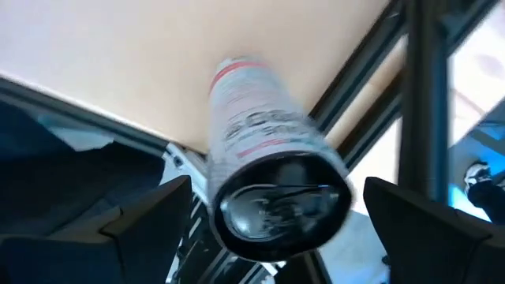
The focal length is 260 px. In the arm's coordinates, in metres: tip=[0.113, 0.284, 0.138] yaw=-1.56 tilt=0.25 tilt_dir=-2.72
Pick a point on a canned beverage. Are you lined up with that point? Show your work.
Canned beverage: at (285, 205)
Going straight down, the gripper lands at: (280, 187)
Gap right in the image ≈ 0.000 m
Gap up in the image ≈ -0.001 m
Image right, in the arm's axes = (cos(yaw), sin(yaw)) = (cos(-1.56), sin(-1.56)) = (0.011, -1.000)
Image up, in the arm's axes = (-sin(yaw), cos(yaw)) = (1.000, 0.011)
Move = gap right × image right + gap up × image up = 0.000 × (0.011, -1.000) + (-0.001) × (1.000, 0.011) = (-0.001, 0.000) m
Target = tip + move = (0.113, 0.284) + (-0.001, 0.000) = (0.112, 0.284) m
Length of the move = √((-0.001)² + 0.000²) = 0.001 m
Lined up (within 0.02 m)? 0.001 < 0.02, so yes
